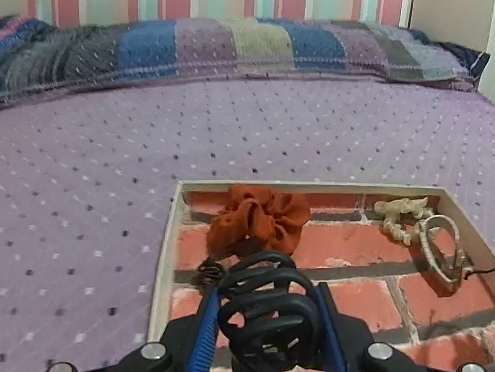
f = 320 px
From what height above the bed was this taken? approximately 0.224 meters
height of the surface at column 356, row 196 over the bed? approximately 0.018 meters
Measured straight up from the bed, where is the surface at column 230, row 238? approximately 0.029 meters
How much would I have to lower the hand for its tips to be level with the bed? approximately 0.117 meters
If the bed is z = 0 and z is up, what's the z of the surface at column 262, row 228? approximately 0.038 meters
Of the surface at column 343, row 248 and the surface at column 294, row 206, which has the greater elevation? the surface at column 294, row 206
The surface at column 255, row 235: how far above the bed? approximately 0.035 meters
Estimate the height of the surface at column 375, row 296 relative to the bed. approximately 0.000 meters
